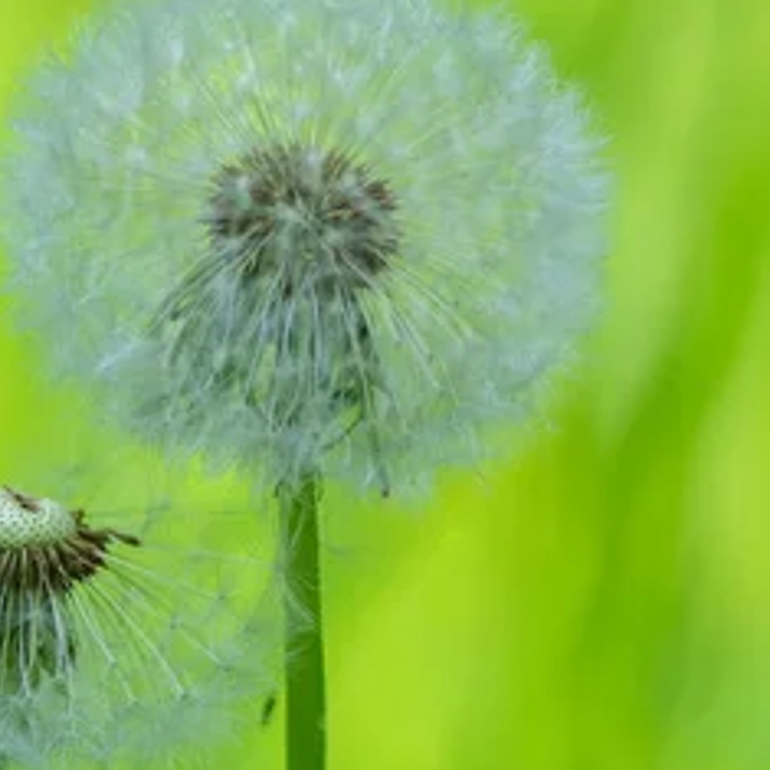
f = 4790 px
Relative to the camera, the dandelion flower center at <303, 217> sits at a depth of 13.5 inches.
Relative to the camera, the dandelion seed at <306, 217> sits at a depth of 13.6 inches.
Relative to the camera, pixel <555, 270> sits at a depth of 14.1 inches.
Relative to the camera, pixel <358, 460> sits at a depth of 13.6 inches.
